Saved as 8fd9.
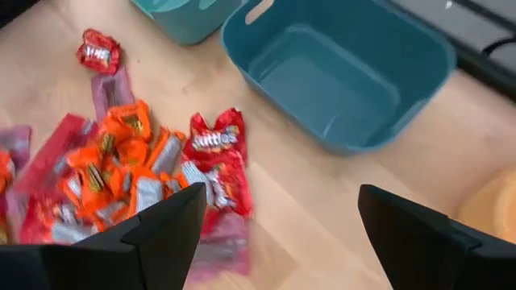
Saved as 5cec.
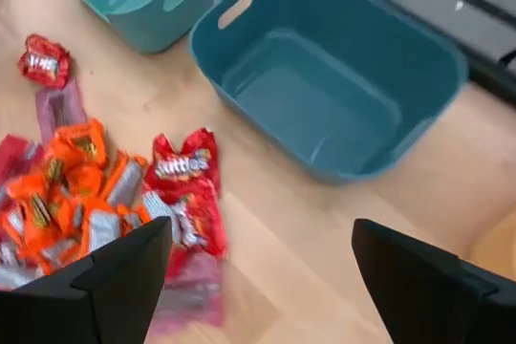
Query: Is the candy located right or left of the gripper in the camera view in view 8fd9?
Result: left
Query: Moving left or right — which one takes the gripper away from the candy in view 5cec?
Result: right
